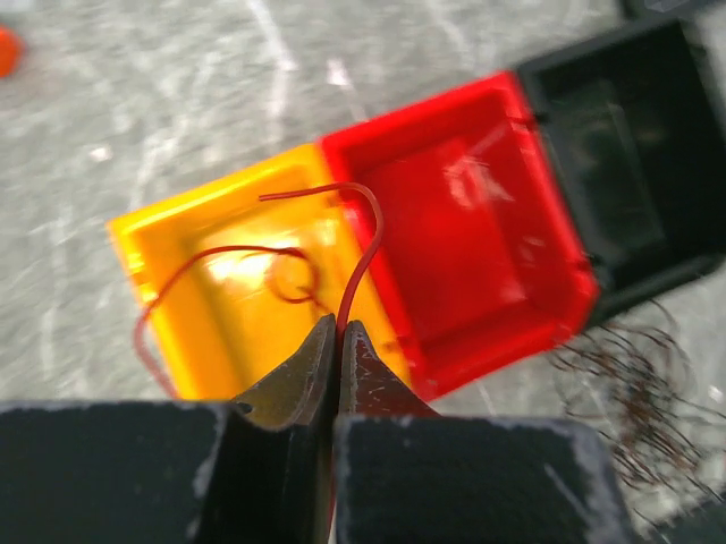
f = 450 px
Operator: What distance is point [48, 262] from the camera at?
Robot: 30.8 centimeters.
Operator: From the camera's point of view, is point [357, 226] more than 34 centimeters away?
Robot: Nope.
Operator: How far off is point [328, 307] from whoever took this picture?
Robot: 32.3 centimeters.
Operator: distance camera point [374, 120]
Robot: 24.6 centimeters.
